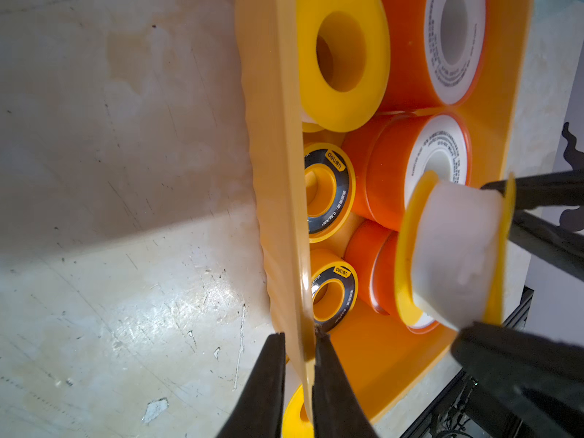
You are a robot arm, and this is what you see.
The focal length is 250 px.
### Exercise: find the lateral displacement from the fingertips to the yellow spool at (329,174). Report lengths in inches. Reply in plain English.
The lateral offset of the yellow spool at (329,174) from the gripper fingertips is 0.8 in to the right.

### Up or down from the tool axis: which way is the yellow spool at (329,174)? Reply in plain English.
To aim directly at the yellow spool at (329,174), the end effector must shift, in its own frame, up.

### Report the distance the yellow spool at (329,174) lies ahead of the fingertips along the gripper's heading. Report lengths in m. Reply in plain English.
Ignoring sideways offset, the yellow spool at (329,174) is ahead of the fingertips along the gripper's pointing direction by 0.071 m.

